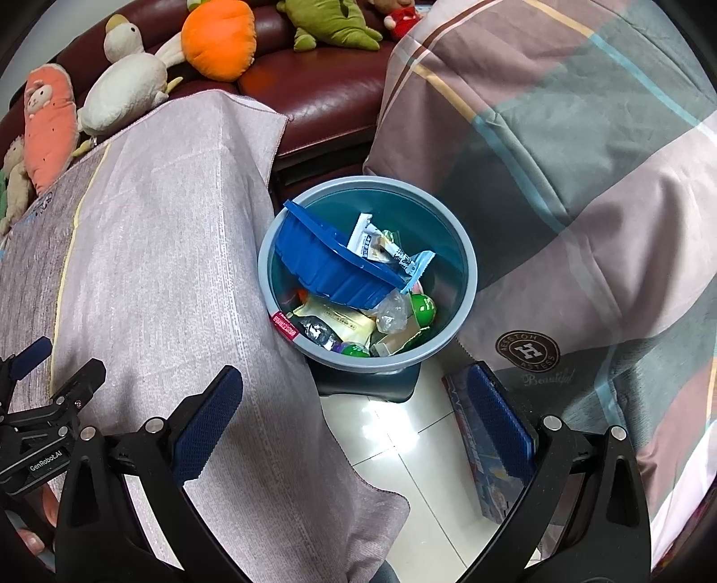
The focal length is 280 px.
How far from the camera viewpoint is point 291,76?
516 millimetres

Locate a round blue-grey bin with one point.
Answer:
[453, 314]

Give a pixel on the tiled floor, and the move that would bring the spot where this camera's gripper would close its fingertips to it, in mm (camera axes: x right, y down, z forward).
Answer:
[395, 431], offset (94, 300, 457)

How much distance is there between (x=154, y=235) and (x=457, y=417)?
0.685 meters

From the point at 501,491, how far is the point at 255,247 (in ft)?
2.093

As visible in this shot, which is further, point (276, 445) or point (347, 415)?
point (347, 415)

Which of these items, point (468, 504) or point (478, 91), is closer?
point (478, 91)

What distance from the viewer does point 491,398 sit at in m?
0.083

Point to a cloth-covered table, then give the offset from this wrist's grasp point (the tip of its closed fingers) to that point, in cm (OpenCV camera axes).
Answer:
(170, 251), offset (-16.9, -7.0, 8.1)

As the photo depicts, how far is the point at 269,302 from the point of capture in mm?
256

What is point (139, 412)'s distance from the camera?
0.149 meters

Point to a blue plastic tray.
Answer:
(332, 265)

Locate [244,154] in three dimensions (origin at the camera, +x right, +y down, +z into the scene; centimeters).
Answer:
(-15.7, -19.3, 33.8)

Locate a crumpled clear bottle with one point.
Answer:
(395, 312)

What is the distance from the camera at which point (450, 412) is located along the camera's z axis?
60.3 cm

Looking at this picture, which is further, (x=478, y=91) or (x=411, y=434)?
(x=411, y=434)

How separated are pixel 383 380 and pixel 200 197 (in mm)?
415

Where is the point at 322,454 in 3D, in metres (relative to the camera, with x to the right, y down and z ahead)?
(-0.027, 0.142, 0.207)

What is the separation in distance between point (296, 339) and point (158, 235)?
0.173 m

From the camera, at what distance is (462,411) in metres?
0.554

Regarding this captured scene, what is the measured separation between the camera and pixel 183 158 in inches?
10.53

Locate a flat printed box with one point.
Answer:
(484, 467)

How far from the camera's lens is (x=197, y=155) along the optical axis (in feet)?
0.885
